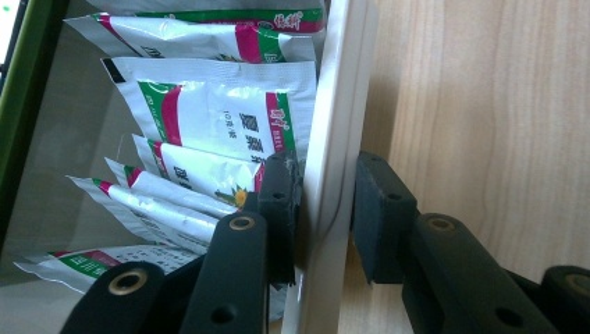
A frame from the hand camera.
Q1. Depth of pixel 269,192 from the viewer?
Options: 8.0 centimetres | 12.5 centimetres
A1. 8.0 centimetres

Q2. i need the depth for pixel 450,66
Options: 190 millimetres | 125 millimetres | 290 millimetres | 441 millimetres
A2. 125 millimetres

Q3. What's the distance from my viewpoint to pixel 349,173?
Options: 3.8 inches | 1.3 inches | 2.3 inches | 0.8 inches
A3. 3.8 inches

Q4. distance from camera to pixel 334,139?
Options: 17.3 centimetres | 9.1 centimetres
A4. 9.1 centimetres

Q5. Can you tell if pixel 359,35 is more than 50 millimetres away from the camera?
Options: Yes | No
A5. Yes

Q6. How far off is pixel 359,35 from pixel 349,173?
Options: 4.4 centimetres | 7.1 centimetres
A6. 4.4 centimetres

